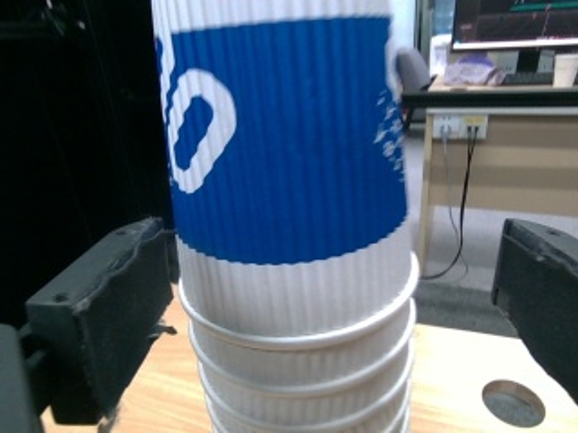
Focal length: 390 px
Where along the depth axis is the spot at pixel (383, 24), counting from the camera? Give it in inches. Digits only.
3.6
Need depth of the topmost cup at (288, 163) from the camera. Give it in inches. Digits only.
3.5
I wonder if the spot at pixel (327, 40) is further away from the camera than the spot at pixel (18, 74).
No.
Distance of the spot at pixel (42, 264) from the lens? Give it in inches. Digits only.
47.8
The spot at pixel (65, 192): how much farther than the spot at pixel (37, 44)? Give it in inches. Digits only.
6.4
